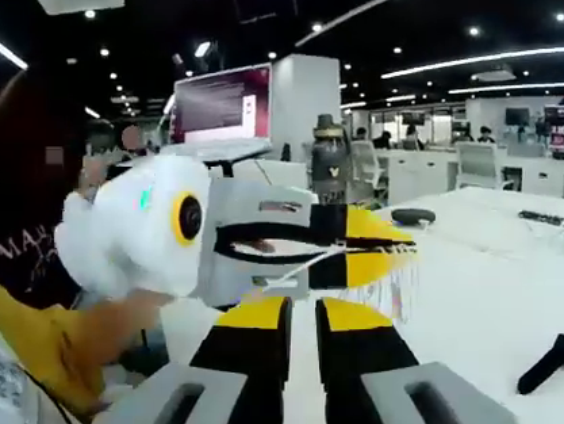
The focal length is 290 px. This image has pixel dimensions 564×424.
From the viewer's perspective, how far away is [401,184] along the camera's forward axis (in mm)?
2964

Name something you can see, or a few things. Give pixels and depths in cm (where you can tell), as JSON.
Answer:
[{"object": "black Velcro strap", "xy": [549, 363]}, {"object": "dark shirt", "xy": [15, 239]}, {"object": "monitor", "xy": [222, 104], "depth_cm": 80.3}, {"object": "cable", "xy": [276, 285]}, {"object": "dark bottle", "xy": [330, 170], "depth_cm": 53.8}]

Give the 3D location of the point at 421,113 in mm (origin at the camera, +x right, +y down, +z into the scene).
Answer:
(2626, -1819, 4696)

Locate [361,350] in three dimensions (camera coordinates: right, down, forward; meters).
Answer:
(0.023, 0.042, 0.077)

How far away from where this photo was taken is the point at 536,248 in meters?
0.386

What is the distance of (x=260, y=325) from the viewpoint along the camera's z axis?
93mm

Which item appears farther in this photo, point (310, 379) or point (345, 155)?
point (345, 155)

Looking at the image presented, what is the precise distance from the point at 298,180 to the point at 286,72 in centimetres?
319.2

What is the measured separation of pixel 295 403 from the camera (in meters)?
0.188

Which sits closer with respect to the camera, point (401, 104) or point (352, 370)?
point (352, 370)

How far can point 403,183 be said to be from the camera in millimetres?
2921

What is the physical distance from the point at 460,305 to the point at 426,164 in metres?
2.745

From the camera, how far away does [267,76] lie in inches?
29.79

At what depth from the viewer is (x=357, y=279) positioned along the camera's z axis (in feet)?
0.543

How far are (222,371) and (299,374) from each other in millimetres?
185

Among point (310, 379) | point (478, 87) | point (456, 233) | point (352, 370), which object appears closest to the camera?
point (352, 370)

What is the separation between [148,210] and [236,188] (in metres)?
0.077

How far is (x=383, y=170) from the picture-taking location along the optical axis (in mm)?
3248
